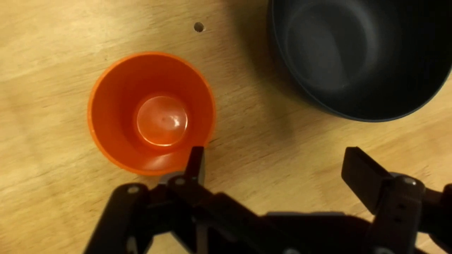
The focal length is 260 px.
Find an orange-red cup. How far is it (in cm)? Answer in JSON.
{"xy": [151, 105], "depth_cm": 23.7}
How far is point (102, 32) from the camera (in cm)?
24.0
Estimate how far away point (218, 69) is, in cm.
25.6
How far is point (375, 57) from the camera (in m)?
0.277
